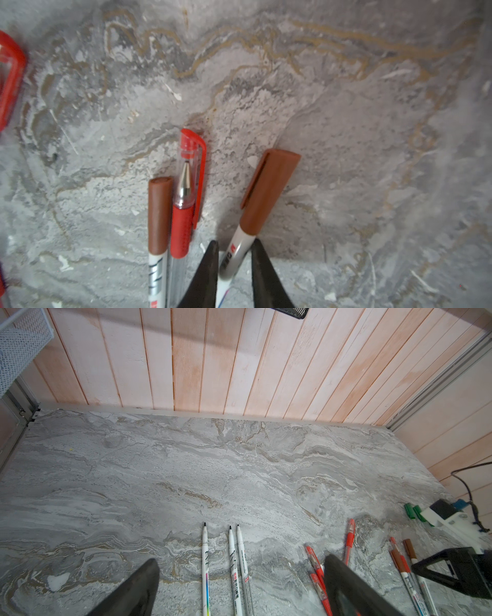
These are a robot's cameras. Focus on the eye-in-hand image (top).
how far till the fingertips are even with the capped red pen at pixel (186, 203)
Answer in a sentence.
It's 0.2 inches.

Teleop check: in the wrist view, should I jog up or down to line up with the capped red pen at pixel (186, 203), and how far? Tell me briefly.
Approximately 1.0 inches up.

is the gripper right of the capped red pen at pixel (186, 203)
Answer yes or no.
yes

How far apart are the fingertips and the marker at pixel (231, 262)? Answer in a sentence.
I'd put it at 0.9 inches.

